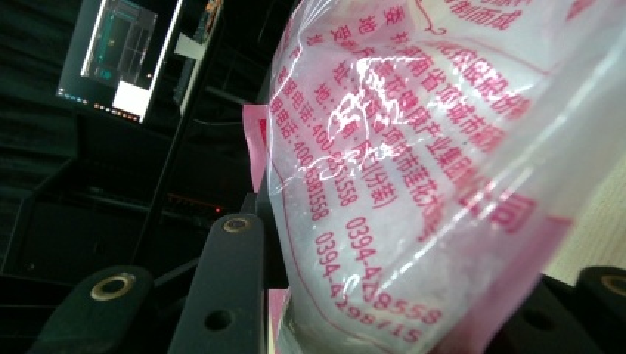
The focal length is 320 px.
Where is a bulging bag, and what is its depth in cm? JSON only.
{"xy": [414, 183], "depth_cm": 6.9}
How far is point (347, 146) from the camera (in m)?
0.08
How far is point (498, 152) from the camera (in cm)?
6.3
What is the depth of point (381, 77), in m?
0.08
